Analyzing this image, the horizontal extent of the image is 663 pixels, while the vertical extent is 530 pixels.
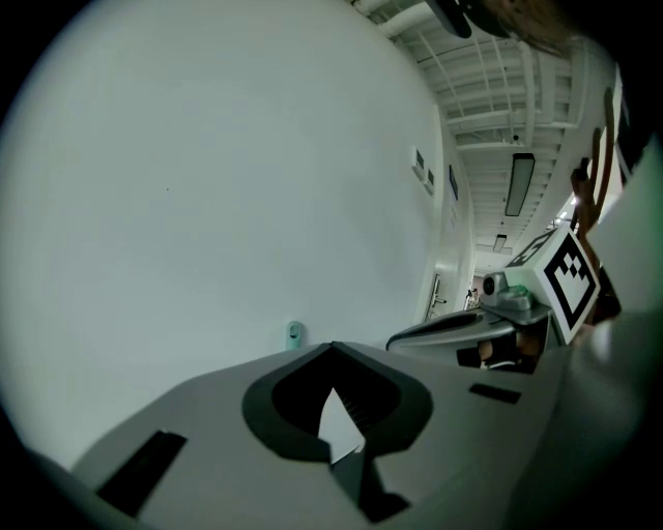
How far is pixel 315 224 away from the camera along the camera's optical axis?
240mm

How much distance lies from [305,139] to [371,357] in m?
0.284

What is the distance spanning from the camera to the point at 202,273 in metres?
0.148

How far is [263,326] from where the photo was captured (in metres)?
0.204

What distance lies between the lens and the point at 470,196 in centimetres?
176.3

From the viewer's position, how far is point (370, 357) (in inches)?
3.14

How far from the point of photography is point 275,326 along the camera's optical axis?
0.708ft

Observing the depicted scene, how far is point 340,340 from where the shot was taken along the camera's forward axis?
0.315 meters

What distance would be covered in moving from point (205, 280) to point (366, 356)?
7.19 inches

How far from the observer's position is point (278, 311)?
217 mm

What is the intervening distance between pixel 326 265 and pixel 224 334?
0.186 meters

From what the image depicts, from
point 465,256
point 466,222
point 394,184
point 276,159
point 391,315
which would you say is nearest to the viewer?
point 276,159

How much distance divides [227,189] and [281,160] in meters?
0.084

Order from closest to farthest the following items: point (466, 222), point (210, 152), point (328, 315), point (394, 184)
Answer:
point (210, 152), point (328, 315), point (394, 184), point (466, 222)

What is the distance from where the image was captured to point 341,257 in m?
0.286

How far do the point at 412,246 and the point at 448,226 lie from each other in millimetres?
529

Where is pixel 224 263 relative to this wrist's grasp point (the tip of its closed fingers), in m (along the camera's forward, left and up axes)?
(0.054, 0.135, 0.055)

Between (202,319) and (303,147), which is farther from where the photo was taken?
(303,147)

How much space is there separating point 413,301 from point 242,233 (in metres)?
0.620

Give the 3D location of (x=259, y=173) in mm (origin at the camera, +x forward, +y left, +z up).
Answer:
(173, 93, 117)

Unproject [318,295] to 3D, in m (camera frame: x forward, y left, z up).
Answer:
(0.263, 0.023, -0.053)

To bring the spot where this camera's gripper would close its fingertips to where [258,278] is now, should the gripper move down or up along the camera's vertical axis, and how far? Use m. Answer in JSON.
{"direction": "up", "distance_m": 0.035}

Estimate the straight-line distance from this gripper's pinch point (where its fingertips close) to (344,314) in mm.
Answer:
209

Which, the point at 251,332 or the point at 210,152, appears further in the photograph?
the point at 251,332

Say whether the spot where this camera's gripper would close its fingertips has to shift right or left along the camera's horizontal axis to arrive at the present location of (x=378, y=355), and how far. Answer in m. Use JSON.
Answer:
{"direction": "right", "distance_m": 0.019}

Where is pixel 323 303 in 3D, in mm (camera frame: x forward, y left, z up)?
(273, 15, -70)
